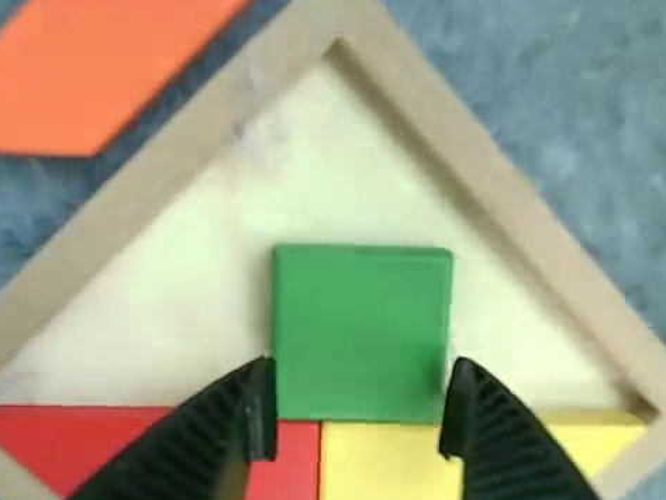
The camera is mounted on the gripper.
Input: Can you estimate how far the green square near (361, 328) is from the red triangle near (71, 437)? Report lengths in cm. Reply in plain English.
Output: The direct distance between the red triangle near (71, 437) and the green square near (361, 328) works out to 6.2 centimeters.
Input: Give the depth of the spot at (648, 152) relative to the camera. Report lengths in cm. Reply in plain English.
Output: The distance between the camera and the spot at (648, 152) comes out to 13.4 centimeters.
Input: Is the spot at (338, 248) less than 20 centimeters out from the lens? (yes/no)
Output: yes
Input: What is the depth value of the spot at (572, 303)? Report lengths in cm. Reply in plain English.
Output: The range from the camera to the spot at (572, 303) is 13.0 centimeters.
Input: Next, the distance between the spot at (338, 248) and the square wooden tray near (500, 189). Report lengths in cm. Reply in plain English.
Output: The actual distance between the spot at (338, 248) and the square wooden tray near (500, 189) is close to 3.4 centimeters.
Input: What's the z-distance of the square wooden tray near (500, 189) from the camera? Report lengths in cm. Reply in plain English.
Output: The distance between the camera and the square wooden tray near (500, 189) comes out to 12.5 centimeters.
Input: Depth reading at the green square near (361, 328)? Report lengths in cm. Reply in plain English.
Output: In camera coordinates, the green square near (361, 328) has a depth of 12.6 centimeters.
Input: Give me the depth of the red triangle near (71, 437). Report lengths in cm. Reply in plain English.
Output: Relative to the camera, the red triangle near (71, 437) sits at a depth of 12.6 centimeters.
